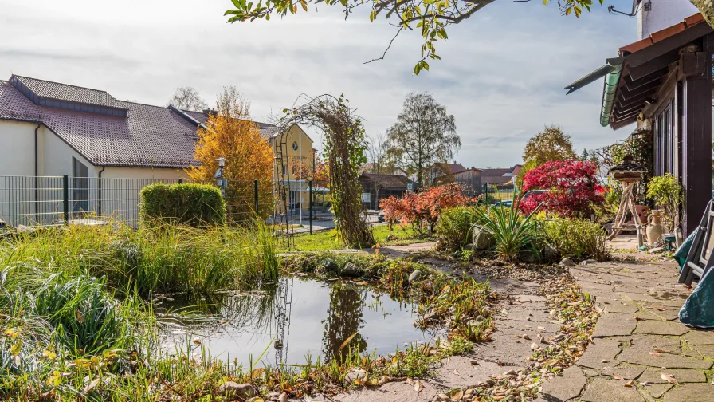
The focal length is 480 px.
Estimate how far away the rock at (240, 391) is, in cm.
257.2
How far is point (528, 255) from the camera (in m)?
6.320
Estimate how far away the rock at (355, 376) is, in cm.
284.1
